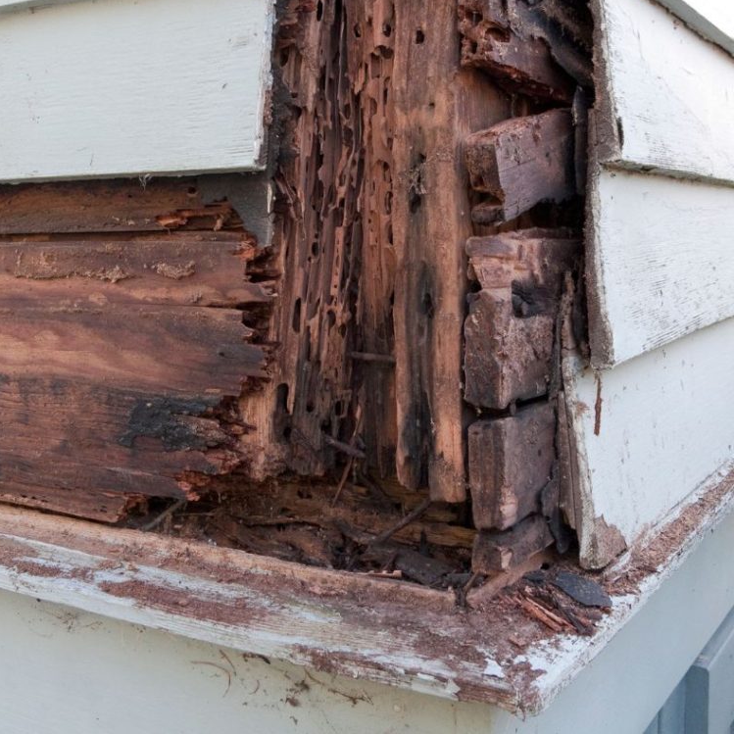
Operator: Estimate the distance between the camera and the spot at pixel (458, 383).
A. 884 mm B. 414 mm C. 194 mm D. 91 mm
Robot: A. 884 mm
Operator: What's the z-distance of the wood splinter fragment at pixel (402, 522) from the camera?
A. 539 mm B. 965 mm
Robot: B. 965 mm
Operator: In this photo, does the spot at pixel (543, 408) lie less than 2000 mm from the point the shot was taken from?
A. No B. Yes
Robot: B. Yes
Operator: Can you tell how far the spot at pixel (323, 590) is from the camera?
A. 921 mm B. 471 mm
Robot: A. 921 mm
